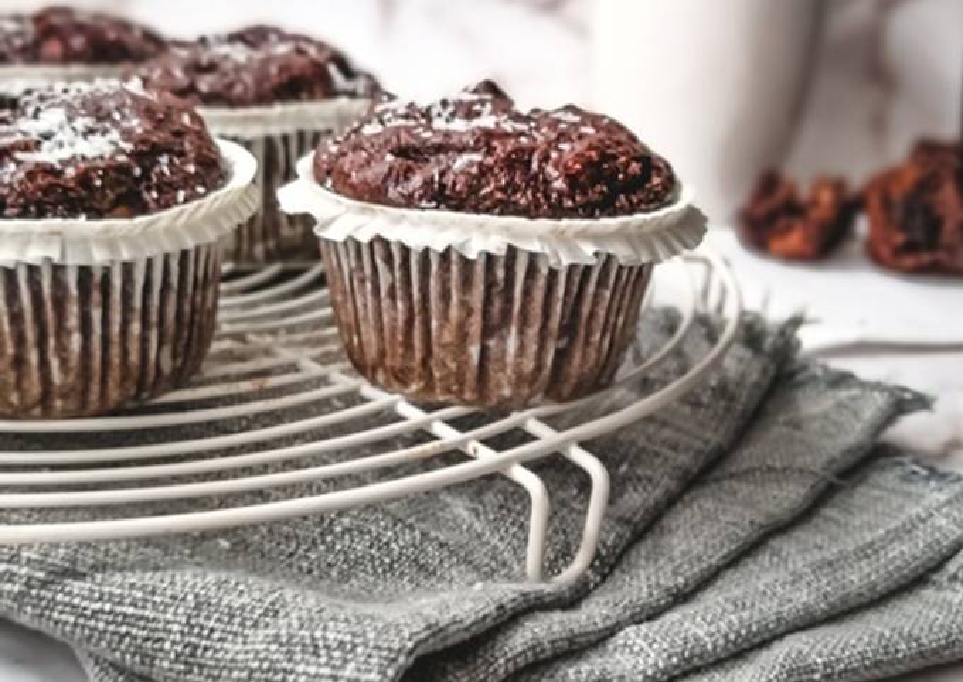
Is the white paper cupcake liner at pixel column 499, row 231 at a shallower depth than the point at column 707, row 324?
yes
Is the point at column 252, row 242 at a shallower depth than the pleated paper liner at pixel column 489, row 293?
no
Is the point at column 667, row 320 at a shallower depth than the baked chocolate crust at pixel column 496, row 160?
no
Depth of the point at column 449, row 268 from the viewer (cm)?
45.9 cm
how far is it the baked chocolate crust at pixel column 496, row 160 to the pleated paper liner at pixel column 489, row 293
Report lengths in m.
0.027 m
